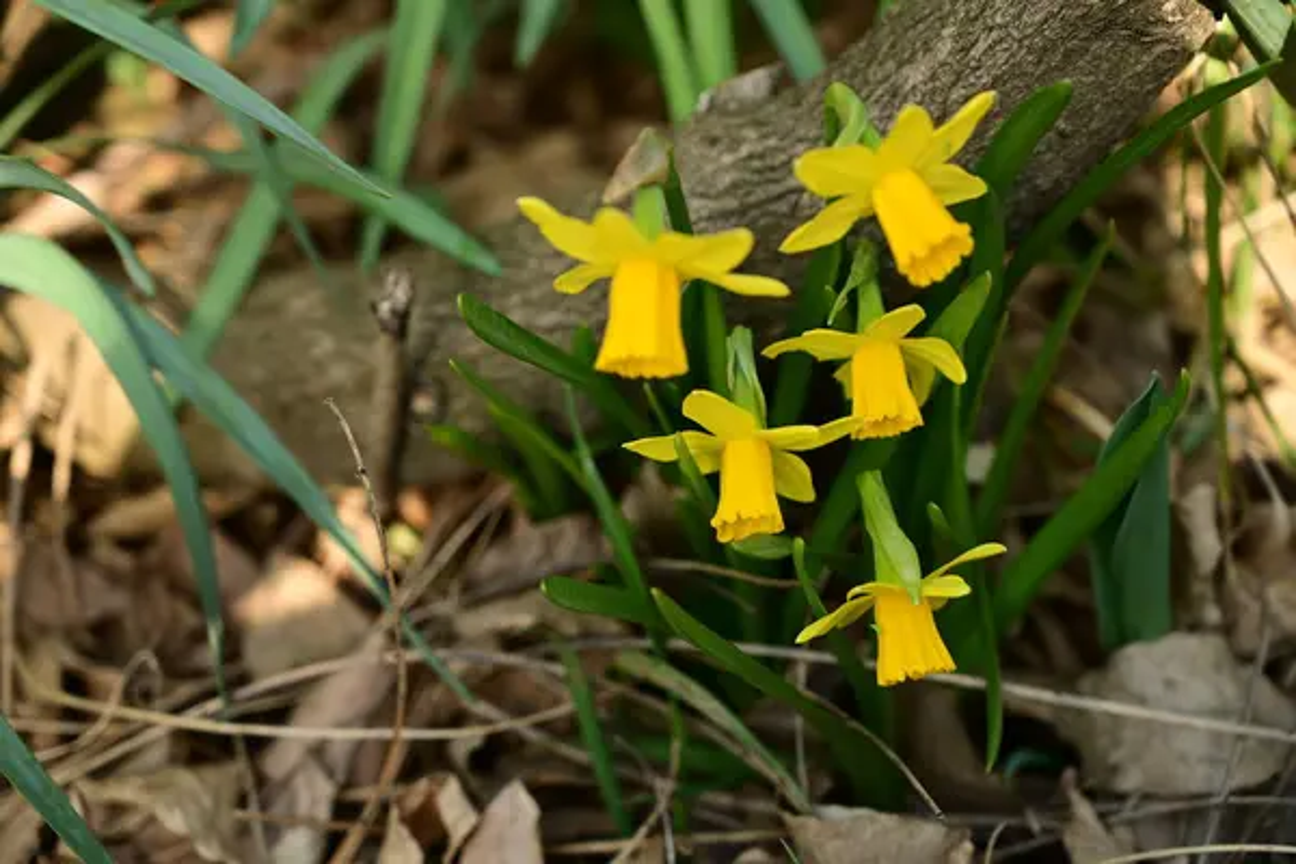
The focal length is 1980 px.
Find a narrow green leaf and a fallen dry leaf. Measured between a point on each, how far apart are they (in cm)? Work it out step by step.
Narrow green leaf: at (1033, 394), depth ≈ 50.8 cm
Fallen dry leaf: at (297, 618), depth ≈ 60.5 cm
Gap in the image plane ≈ 21.7 cm
Depth gap = 60.5 - 50.8 = 9.7 cm
Straight-line distance = √(gap in the image plane² + depth gap²) = √(21.7² + 9.7²) = 23.8 cm
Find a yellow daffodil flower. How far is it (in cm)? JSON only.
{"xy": [644, 281], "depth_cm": 42.0}
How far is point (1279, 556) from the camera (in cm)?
56.6
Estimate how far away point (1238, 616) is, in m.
0.541
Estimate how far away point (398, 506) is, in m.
0.627
